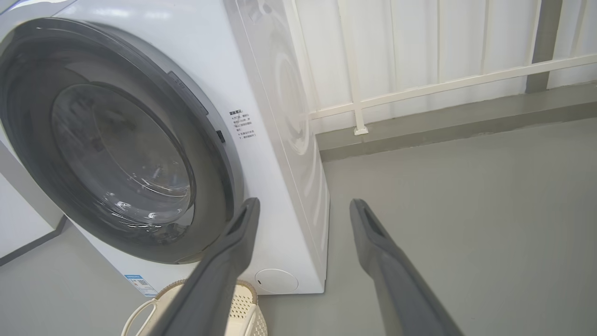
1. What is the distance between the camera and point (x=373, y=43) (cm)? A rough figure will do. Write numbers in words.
one hundred eleven centimetres
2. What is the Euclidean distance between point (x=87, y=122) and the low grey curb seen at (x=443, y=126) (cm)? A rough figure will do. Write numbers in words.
one hundred twenty-nine centimetres
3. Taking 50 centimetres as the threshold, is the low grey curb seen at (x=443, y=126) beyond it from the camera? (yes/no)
yes
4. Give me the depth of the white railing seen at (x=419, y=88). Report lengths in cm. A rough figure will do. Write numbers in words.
one hundred fourteen centimetres
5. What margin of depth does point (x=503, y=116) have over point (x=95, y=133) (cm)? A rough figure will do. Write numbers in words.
fifty-five centimetres
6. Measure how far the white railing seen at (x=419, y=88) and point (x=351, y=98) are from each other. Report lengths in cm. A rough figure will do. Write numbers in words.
thirty-four centimetres
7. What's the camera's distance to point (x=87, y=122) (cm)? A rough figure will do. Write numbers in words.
forty-four centimetres
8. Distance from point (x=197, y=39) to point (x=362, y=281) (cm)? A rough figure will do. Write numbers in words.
sixty-three centimetres
